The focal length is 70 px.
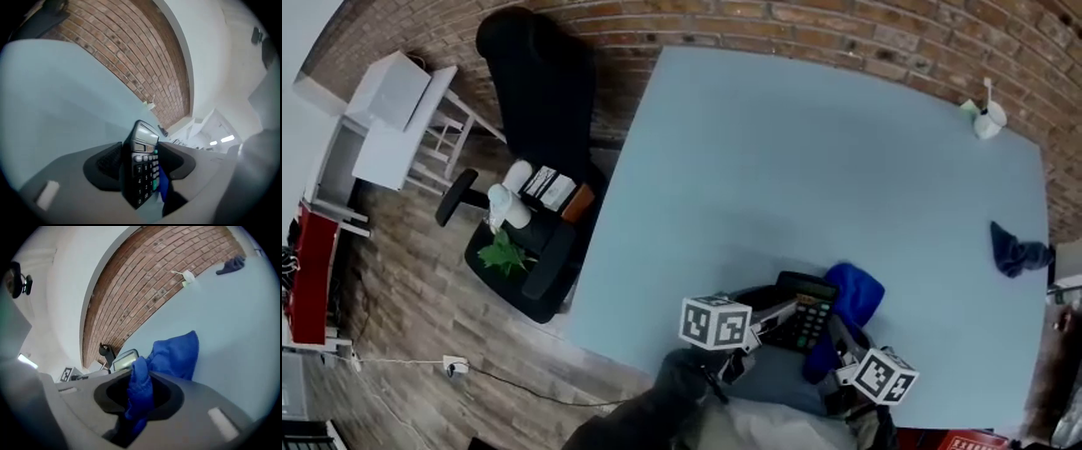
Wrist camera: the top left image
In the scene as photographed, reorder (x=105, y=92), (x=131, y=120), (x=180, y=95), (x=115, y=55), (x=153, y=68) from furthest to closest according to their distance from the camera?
(x=180, y=95) → (x=153, y=68) → (x=115, y=55) → (x=131, y=120) → (x=105, y=92)

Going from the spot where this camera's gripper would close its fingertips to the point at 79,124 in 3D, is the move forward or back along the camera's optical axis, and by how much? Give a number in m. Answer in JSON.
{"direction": "back", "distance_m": 0.019}

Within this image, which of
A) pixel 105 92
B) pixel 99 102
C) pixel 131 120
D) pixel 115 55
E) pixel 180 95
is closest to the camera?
pixel 99 102

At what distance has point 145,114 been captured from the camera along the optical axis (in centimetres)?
52.5

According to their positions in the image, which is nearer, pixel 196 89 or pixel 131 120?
pixel 131 120

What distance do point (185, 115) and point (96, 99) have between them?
1902 millimetres

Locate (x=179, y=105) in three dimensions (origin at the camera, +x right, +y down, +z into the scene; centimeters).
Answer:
(73.9, -12.4, 111.8)

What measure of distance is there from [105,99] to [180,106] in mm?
1331

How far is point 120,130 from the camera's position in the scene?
0.177 meters

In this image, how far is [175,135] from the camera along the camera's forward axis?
1626mm

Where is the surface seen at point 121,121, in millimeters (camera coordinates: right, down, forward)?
(-59, 32, 213)

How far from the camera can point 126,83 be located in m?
0.599

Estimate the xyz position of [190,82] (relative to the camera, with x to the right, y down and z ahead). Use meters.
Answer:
(0.684, -0.395, 0.730)

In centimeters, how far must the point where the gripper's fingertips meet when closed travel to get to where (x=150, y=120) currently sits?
44.9

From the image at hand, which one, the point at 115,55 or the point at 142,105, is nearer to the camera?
the point at 115,55

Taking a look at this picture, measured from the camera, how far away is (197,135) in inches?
122.98

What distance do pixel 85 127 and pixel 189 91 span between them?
131.2 centimetres

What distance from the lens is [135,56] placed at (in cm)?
45.9

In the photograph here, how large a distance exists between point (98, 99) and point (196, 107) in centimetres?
155.4

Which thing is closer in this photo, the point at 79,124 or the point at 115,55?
the point at 79,124

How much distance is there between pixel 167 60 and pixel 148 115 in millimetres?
596

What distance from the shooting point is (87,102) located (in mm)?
135

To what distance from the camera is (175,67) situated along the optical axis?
612 millimetres

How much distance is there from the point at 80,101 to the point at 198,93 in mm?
1316

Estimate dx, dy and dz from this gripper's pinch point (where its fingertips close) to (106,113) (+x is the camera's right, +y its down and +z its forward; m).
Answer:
(-0.101, -0.049, 0.064)

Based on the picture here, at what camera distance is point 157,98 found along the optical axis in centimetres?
84.5

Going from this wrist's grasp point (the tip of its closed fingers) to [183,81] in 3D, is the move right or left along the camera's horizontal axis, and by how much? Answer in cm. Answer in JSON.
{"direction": "right", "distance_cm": 59.4}
